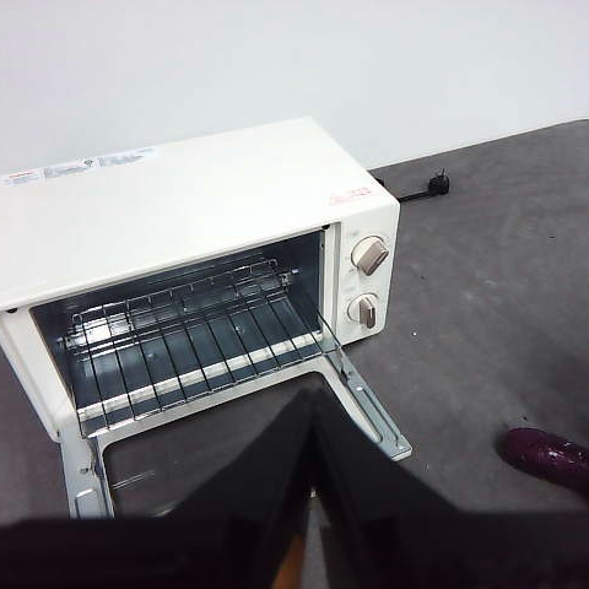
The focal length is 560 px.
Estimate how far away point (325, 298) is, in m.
0.57
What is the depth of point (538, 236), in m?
0.83
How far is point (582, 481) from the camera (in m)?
0.51
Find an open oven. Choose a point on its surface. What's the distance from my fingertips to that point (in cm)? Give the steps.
Where the fingertips would meet: at (315, 429), depth ≈ 12.3 cm
Open oven: at (180, 246), depth ≈ 46.6 cm
Forward = object depth - fingertip depth = 46.6 - 12.3 = 34.3 cm
Right of the fingertips ≈ -11.0 cm
Down from the fingertips ≈ -7.1 cm
Distance = √(forward² + right² + down²) = √(34.3² + (-11.0)² + (-7.1)²) = 36.7 cm
